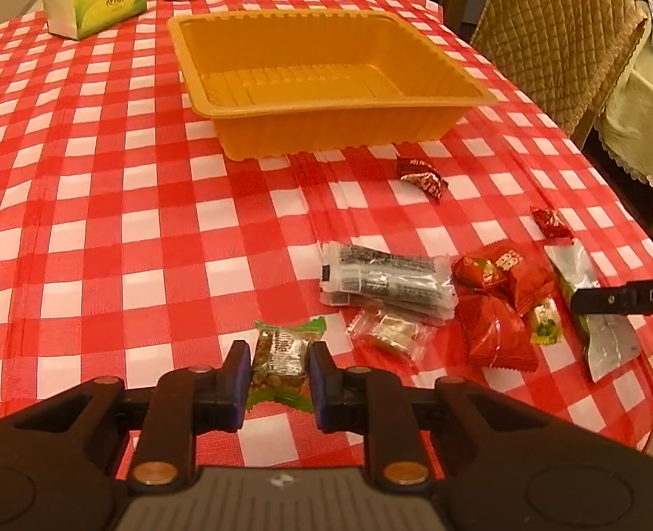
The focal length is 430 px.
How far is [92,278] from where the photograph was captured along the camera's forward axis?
25.4 cm

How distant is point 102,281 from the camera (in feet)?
0.835

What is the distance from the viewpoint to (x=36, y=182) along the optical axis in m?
0.296

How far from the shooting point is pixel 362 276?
0.858 feet

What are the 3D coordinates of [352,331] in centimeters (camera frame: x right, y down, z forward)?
(1.6, 4.0, 25.7)

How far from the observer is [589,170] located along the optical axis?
0.436m

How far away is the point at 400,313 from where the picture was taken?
26.5cm

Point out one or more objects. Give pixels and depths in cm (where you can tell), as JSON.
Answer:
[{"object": "padded chair", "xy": [559, 27], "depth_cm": 78.2}, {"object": "small clear-wrapped sweet", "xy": [387, 334]}, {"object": "empty orange tray", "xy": [430, 118], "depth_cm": 36.7}, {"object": "dark clear-wrapped packet", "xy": [383, 276]}, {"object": "small green-edged snack packet", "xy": [282, 362], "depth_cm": 14.0}]

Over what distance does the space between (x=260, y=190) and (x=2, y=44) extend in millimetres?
561

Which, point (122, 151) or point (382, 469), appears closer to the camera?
point (382, 469)

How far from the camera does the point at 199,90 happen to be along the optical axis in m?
0.283

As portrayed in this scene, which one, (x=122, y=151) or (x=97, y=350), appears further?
(x=122, y=151)

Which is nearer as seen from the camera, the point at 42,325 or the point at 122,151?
the point at 42,325

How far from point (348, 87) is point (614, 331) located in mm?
360

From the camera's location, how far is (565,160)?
440 mm

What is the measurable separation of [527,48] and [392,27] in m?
0.655

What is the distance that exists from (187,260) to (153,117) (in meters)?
0.182

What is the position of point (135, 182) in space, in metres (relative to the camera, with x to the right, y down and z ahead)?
(-0.152, -0.067, 0.314)
